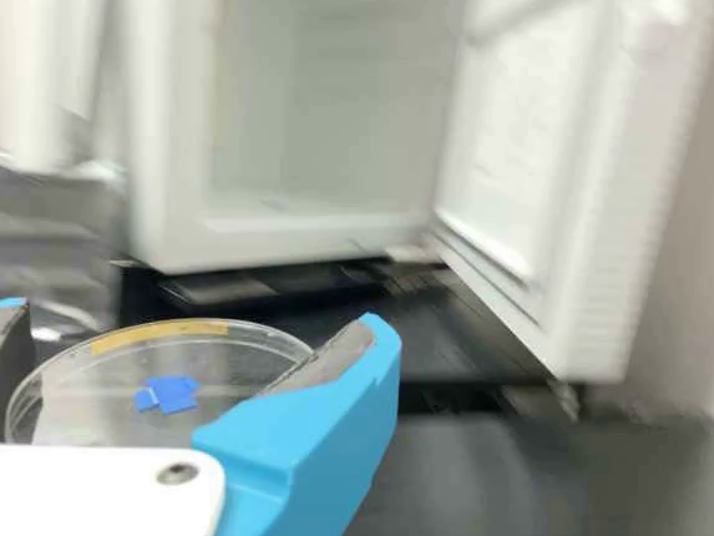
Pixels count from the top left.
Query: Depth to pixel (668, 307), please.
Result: About 416 mm.
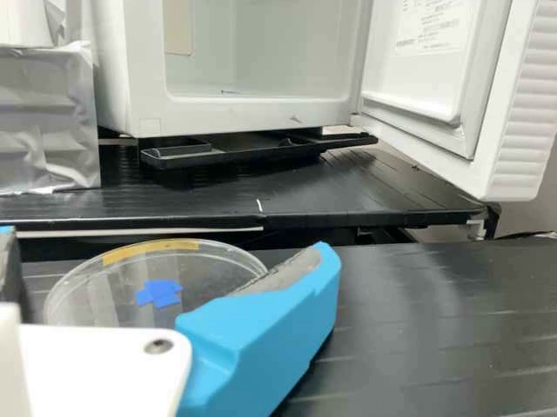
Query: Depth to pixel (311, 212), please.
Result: About 301 mm.
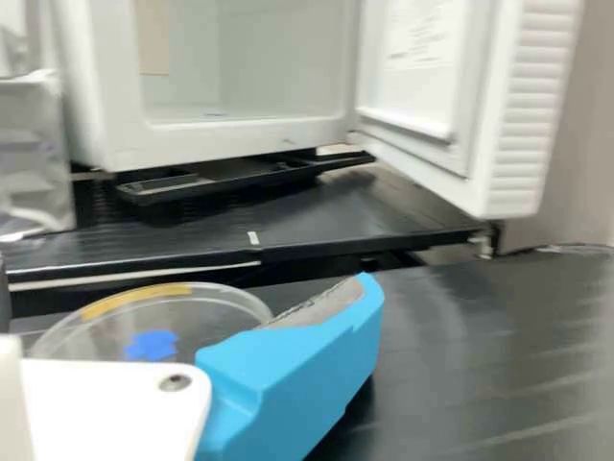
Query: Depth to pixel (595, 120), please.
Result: About 342 mm.
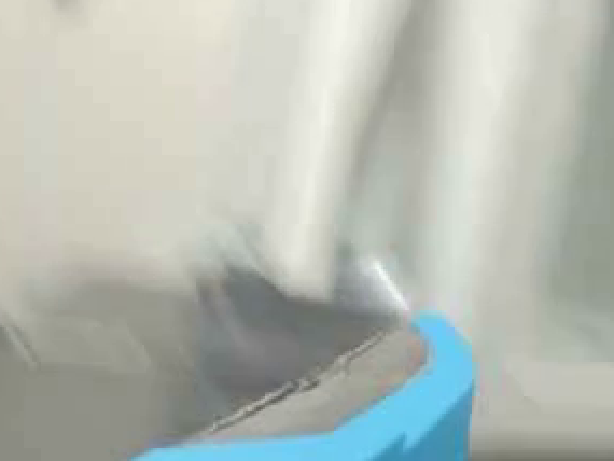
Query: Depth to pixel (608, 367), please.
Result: About 488 mm.
